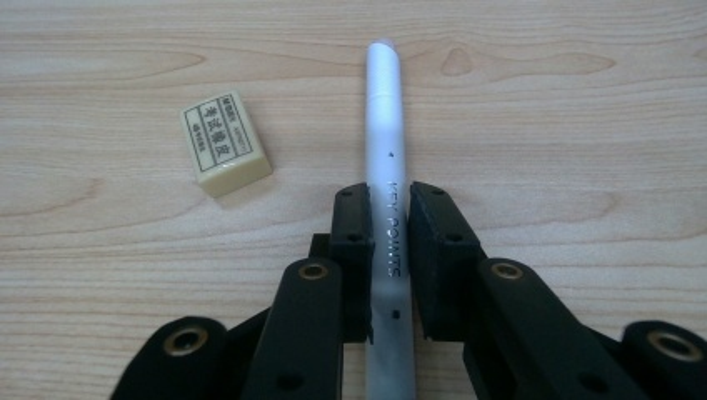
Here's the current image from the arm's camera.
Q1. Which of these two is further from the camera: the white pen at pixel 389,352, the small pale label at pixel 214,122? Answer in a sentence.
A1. Of the white pen at pixel 389,352 and the small pale label at pixel 214,122, the more distant from the viewpoint is the small pale label.

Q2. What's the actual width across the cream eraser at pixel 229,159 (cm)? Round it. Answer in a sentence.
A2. The span of the cream eraser at pixel 229,159 from edge to edge is 2 cm.

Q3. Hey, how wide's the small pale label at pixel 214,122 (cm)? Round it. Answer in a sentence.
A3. To grasp the small pale label at pixel 214,122, the gripper must open about 2 cm.

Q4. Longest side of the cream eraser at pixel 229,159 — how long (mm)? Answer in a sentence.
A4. Along its longest axis, the cream eraser at pixel 229,159 measures 33 mm.

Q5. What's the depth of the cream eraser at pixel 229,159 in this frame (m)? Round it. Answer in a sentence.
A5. Seen from the camera, the cream eraser at pixel 229,159 lies at a depth of 0.12 m.

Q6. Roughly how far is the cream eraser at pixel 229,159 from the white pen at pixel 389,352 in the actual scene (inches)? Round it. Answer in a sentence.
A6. As the crow flies, the cream eraser at pixel 229,159 to the white pen at pixel 389,352 is 3 in.

